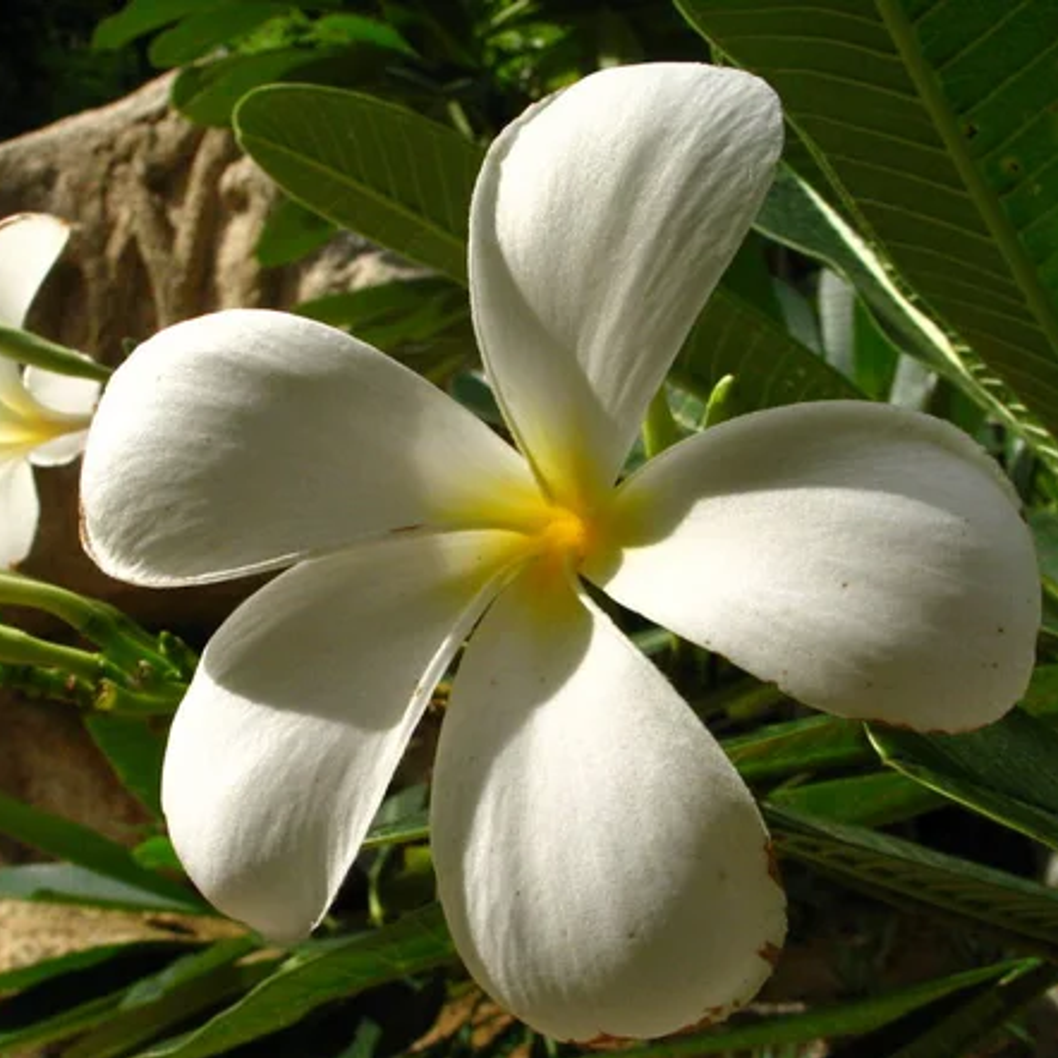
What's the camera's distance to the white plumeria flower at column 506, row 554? around 18.1 cm
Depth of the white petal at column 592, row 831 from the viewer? around 15.8 cm
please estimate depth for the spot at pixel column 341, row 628 around 17.3 cm
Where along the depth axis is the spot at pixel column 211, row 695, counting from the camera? around 17.3 cm
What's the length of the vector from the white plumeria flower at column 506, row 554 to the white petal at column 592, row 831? around 3.2 cm
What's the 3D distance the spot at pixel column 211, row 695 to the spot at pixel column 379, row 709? around 1.5 cm
